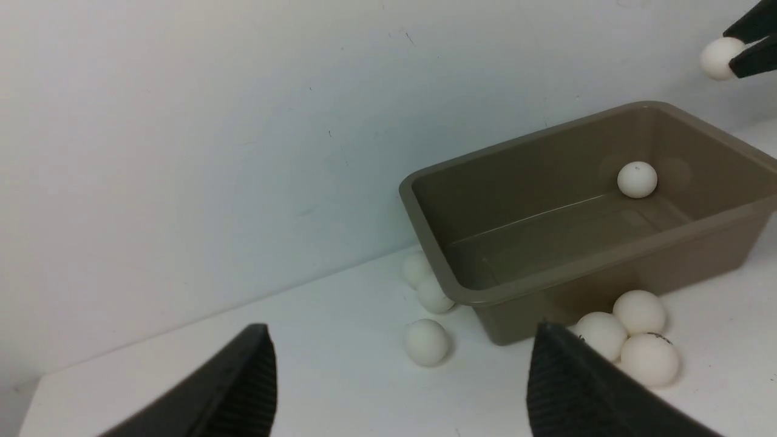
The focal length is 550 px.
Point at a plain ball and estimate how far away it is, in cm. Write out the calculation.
Position in the image: (638, 178)
Endpoints: (637, 161), (637, 198)
Apparent span = 198 - 161 = 37 px
True span ≈ 4.1 cm
Depth = focal length × true span / apparent span = 550 × 4.1 / 37 = 60.9 cm
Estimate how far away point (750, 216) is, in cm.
44.2
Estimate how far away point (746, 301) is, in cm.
50.7
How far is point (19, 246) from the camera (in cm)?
55.2
